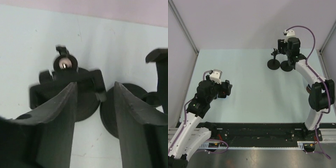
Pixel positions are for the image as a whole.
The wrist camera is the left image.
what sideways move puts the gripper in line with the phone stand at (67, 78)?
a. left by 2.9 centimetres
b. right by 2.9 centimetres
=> a. left by 2.9 centimetres
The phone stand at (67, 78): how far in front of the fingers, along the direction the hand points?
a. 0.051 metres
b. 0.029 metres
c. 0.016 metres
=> c. 0.016 metres
